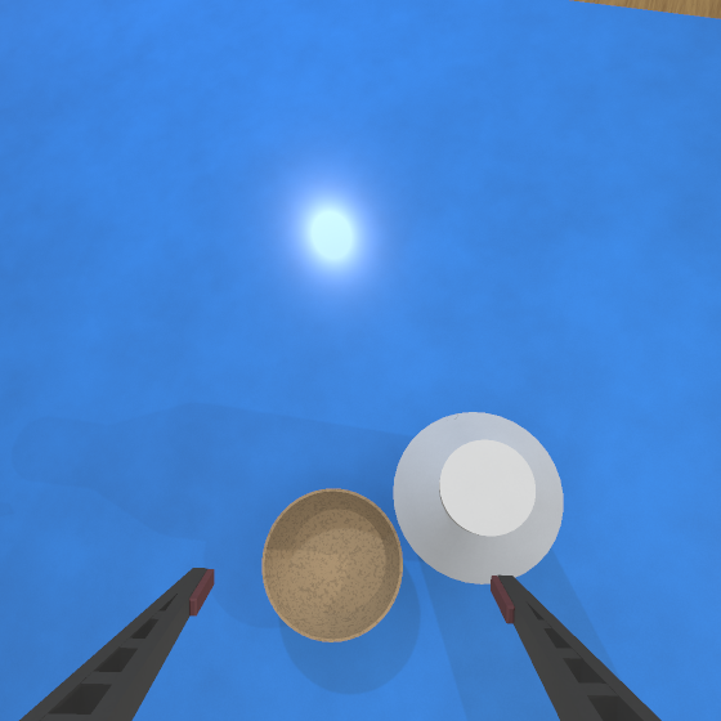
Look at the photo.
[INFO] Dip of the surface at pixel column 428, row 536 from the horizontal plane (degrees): 53
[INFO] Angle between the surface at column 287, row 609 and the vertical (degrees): 22
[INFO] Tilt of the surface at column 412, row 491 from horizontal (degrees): 53
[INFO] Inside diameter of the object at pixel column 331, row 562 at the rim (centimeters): 7.1
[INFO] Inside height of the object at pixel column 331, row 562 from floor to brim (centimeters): 1.9
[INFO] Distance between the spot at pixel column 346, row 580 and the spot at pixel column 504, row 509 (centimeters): 14.8
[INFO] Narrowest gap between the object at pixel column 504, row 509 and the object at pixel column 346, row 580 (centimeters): 0.6
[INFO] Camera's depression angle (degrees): 71
